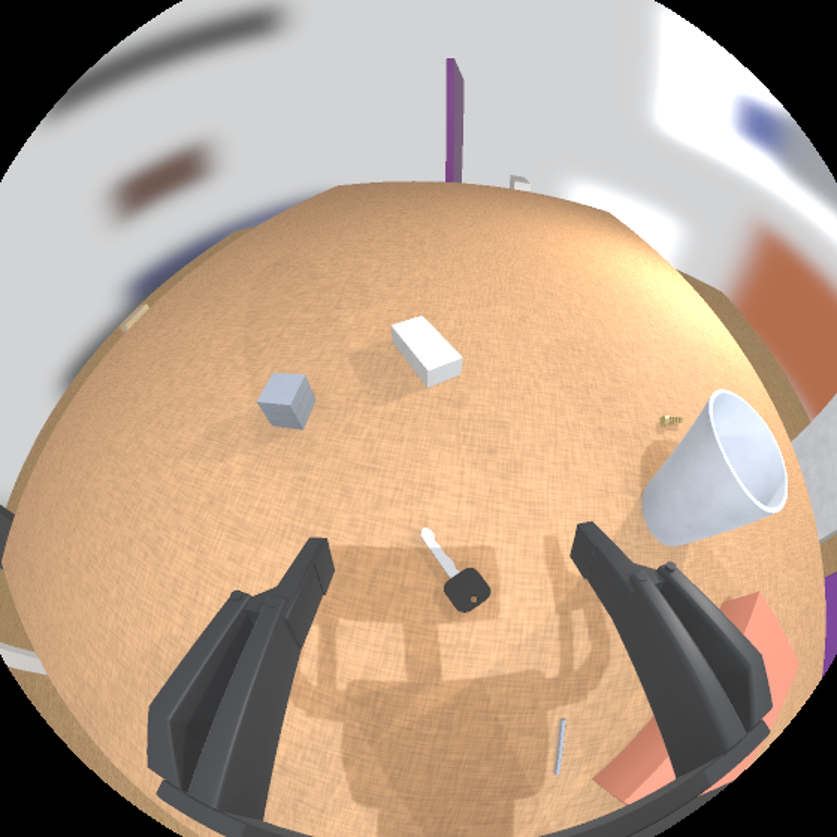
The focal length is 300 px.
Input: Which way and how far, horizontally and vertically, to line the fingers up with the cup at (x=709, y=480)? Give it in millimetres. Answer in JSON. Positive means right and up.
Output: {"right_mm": 134, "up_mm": 30}
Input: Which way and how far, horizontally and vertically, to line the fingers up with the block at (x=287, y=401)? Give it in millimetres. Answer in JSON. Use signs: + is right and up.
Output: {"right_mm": -108, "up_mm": 51}
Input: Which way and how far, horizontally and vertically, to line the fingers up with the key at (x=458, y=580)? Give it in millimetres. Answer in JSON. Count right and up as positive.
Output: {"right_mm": 5, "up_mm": -37}
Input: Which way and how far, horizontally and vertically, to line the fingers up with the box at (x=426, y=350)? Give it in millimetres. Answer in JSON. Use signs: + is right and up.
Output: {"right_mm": -12, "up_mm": 83}
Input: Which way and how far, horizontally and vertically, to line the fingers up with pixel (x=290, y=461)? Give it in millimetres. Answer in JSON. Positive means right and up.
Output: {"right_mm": -109, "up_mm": 9}
